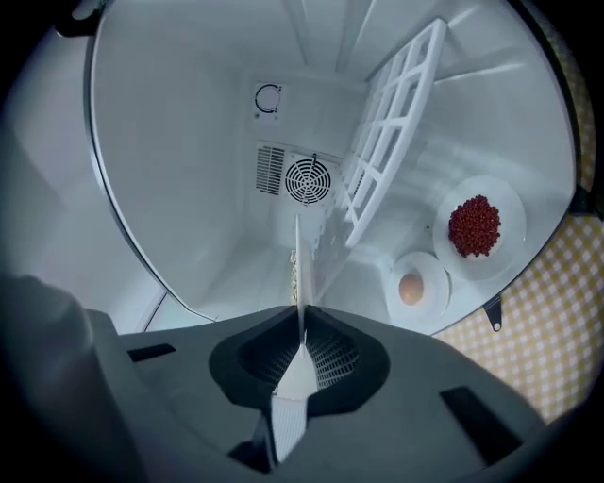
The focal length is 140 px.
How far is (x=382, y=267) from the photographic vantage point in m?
0.350

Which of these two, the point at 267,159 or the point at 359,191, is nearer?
the point at 359,191

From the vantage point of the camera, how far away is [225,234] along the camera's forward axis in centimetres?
25.4

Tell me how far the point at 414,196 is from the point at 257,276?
359 millimetres

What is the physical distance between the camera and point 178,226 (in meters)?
0.142

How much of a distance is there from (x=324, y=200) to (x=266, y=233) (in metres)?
0.160

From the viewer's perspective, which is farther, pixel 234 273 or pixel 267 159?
pixel 234 273

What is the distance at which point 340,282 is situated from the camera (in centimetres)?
31.6

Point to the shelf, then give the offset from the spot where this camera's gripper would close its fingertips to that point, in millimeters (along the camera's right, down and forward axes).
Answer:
(391, 131), offset (64, -125, -35)

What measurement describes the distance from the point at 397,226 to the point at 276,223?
0.273 metres

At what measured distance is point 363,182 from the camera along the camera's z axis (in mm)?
100

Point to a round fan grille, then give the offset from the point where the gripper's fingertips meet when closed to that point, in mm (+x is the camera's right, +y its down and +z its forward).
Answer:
(307, 179), offset (11, -159, 133)

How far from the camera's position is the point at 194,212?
0.164m

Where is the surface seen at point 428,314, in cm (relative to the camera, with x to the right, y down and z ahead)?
(20.9, 12.7, 17.8)

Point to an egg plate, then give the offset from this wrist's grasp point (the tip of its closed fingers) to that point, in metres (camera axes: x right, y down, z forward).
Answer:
[413, 289], offset (0.204, 0.037, 0.107)

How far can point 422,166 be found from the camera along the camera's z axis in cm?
19.7

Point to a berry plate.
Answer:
[476, 226]

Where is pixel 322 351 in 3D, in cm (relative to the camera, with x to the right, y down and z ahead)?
(1.2, 7.8, 8.4)

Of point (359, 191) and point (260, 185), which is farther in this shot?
point (260, 185)

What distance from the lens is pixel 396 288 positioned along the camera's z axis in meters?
0.270

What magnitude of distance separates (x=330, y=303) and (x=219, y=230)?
256 millimetres
